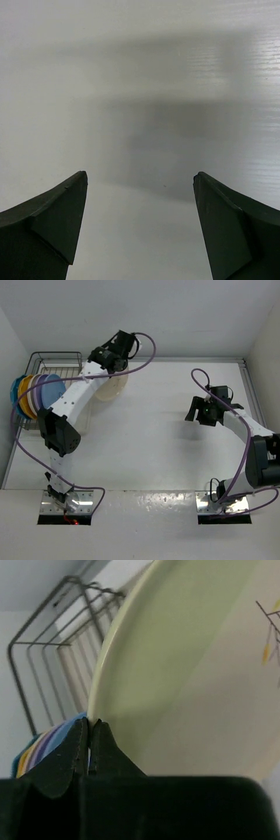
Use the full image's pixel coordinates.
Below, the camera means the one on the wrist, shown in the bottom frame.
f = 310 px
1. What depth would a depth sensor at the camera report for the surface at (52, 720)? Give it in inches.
26.0 inches.
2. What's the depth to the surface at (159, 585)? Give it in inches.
I'd estimate 5.3 inches.
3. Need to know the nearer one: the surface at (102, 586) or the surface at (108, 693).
The surface at (108, 693), it seems.
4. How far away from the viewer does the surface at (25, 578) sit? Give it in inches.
About 22.0 inches.
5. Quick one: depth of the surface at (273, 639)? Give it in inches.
About 7.4 inches.
